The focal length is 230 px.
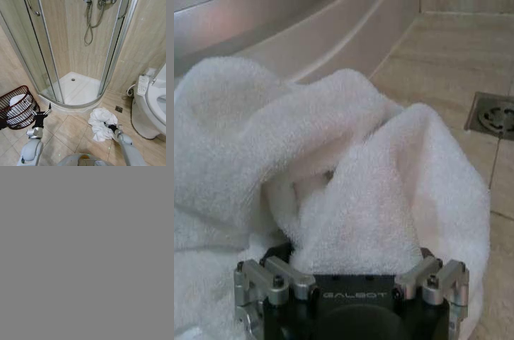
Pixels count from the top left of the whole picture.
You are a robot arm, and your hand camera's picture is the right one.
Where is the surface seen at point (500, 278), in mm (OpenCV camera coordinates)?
(177, 92, 263)

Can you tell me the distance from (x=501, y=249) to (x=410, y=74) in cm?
35.7

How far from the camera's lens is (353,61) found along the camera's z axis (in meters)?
0.488

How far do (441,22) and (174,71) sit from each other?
2.183ft

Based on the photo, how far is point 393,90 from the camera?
516 millimetres

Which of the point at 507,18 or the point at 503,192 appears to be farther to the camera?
the point at 507,18

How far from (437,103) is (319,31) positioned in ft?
0.837

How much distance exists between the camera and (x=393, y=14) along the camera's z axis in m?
0.594

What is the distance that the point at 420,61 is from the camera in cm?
56.9

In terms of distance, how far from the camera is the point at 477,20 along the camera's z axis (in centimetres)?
64.5

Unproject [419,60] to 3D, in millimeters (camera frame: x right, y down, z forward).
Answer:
(186, -202, 573)

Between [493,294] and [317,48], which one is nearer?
[493,294]

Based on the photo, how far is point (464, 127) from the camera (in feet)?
1.363

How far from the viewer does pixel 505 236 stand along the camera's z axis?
0.291 m

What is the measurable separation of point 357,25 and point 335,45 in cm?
6.9

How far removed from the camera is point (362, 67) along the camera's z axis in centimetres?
52.0

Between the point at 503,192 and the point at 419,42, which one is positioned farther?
the point at 419,42
